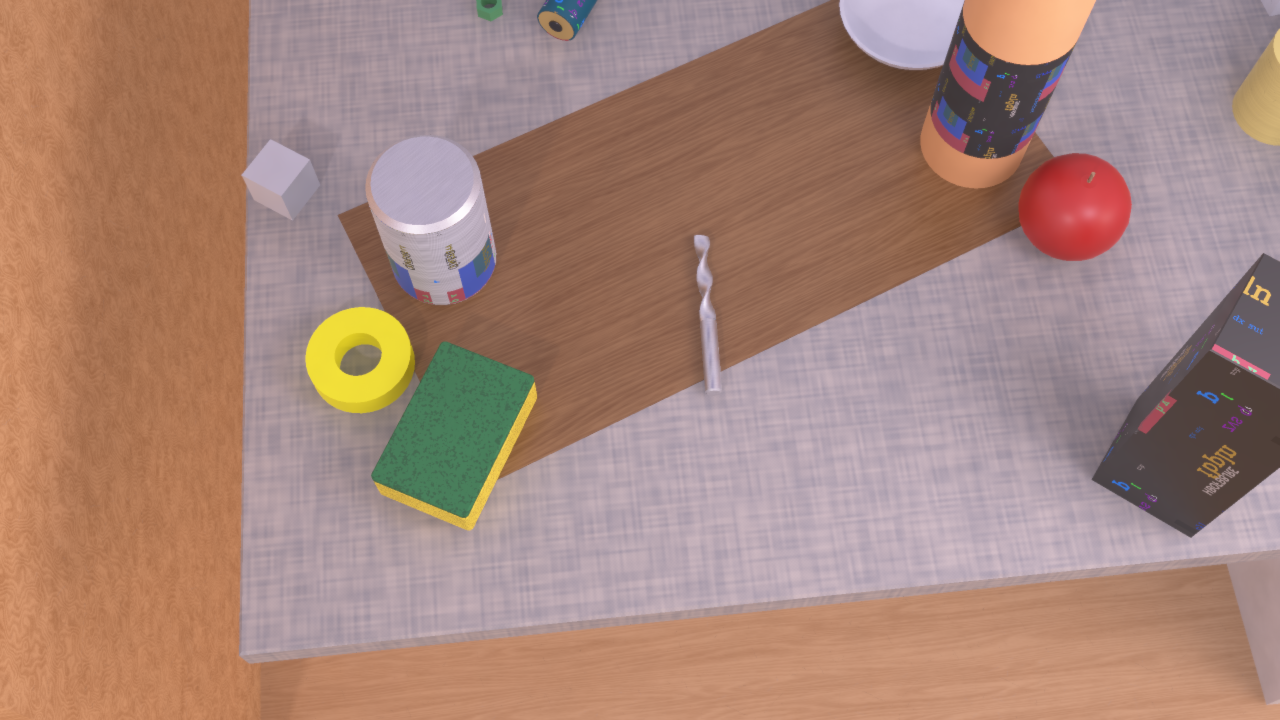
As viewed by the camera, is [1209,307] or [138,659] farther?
[138,659]

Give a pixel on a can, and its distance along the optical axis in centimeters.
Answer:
(432, 218), 87.0 centimeters

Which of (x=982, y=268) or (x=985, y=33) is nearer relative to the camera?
(x=985, y=33)

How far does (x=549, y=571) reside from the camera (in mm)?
891

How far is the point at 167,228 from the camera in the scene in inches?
53.27

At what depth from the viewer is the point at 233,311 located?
62.14 inches

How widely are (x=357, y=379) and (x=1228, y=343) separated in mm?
538

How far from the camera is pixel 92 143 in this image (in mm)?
1162

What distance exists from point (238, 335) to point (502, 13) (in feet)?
2.22

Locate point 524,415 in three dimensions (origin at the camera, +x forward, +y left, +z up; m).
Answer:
(0.921, 0.077, -0.037)

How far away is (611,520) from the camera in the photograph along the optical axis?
90.5 cm

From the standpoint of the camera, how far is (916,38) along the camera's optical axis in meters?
1.05

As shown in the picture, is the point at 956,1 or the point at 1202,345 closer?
the point at 1202,345

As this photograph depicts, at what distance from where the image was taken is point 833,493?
0.91 m

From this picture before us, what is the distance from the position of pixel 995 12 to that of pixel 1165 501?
327 mm

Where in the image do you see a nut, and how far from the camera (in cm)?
(489, 12), 105.9 cm

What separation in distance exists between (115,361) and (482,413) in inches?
17.18

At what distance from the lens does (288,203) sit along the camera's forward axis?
0.98 meters

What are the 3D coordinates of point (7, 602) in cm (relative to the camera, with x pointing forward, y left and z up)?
(91.4, 42.0, -16.1)
